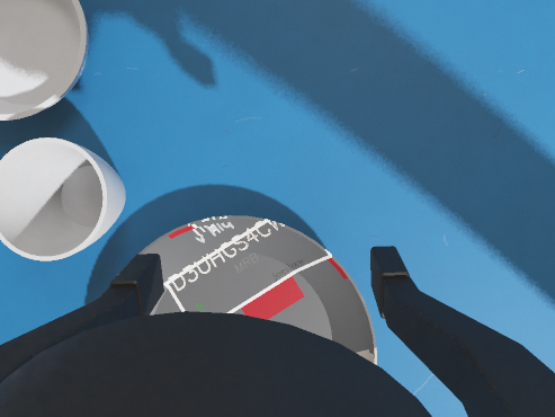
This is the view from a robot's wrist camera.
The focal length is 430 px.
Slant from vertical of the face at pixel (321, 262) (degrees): 47°
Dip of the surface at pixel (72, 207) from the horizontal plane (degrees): 0°
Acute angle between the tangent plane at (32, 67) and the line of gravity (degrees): 90°
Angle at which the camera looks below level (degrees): 84°
